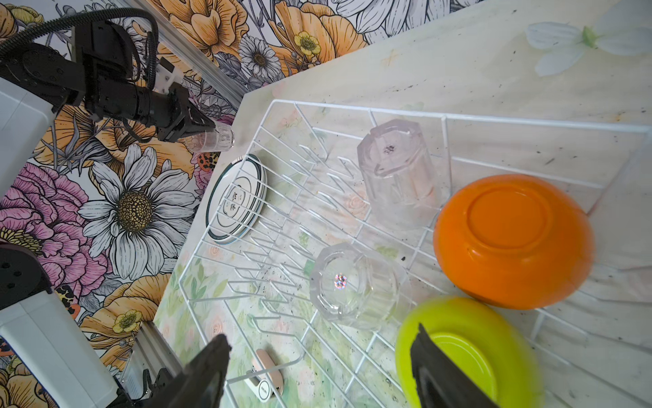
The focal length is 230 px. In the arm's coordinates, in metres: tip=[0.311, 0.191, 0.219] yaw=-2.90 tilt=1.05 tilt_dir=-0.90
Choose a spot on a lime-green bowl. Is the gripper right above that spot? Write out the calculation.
Lime-green bowl: at (472, 333)
Where the gripper would land: (429, 336)
Error right in the image ≈ 0.046 m
Error up in the image ≈ 0.003 m
Image right, in the arm's axes = (cos(yaw), sin(yaw)) = (cos(-2.90), sin(-2.90)) = (-0.971, -0.239)
Image up, in the arm's axes = (-sin(yaw), cos(yaw)) = (0.239, -0.971)
Move = error right · image right + error up · image up = 0.046 · (-0.971, -0.239) + 0.003 · (0.239, -0.971) = (-0.044, -0.014) m
Target = tip + move = (0.311, 0.191) + (-0.044, -0.014) = (0.267, 0.177) m
Distance to move = √((-0.044)² + (-0.014)²) = 0.046 m
Lined up (within 0.02 m)? 0.046 ≥ 0.02, so no
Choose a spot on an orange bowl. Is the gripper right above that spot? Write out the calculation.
Orange bowl: at (514, 245)
Where the gripper would land: (429, 336)
Error right in the image ≈ 0.089 m
Error up in the image ≈ 0.059 m
Image right, in the arm's axes = (cos(yaw), sin(yaw)) = (cos(-2.90), sin(-2.90)) = (-0.971, -0.239)
Image up, in the arm's axes = (-sin(yaw), cos(yaw)) = (0.239, -0.971)
Move = error right · image right + error up · image up = 0.089 · (-0.971, -0.239) + 0.059 · (0.239, -0.971) = (-0.072, -0.079) m
Target = tip + move = (0.311, 0.191) + (-0.072, -0.079) = (0.239, 0.112) m
Distance to move = √((-0.072)² + (-0.079)²) = 0.107 m
Lined up (within 0.02 m)? 0.107 ≥ 0.02, so no
